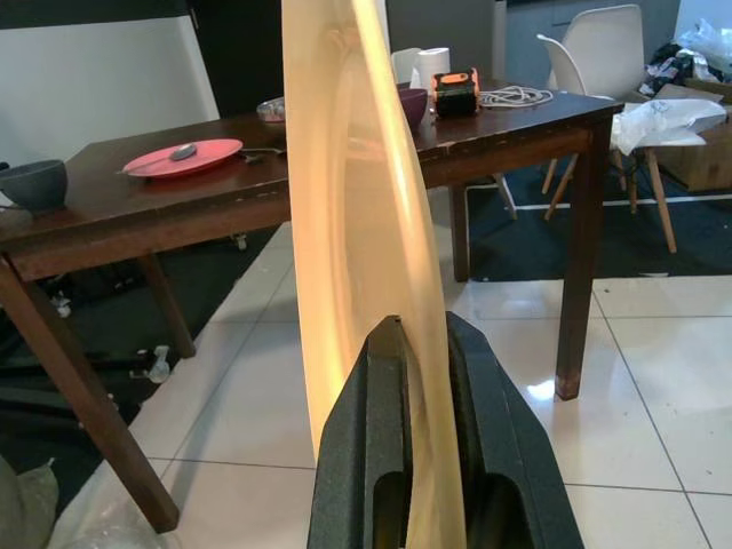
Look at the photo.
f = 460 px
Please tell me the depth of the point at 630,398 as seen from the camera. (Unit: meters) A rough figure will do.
It's about 1.06 m away.
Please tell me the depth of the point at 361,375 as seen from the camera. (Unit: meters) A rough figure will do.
It's about 0.08 m away.
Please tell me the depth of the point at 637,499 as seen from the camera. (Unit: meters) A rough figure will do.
It's about 0.86 m away.
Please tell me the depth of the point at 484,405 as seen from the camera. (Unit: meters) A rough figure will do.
It's about 0.07 m away.
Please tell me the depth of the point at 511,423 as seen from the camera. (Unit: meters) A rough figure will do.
It's about 0.07 m away.
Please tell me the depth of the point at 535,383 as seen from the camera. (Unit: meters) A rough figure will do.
It's about 1.14 m away.
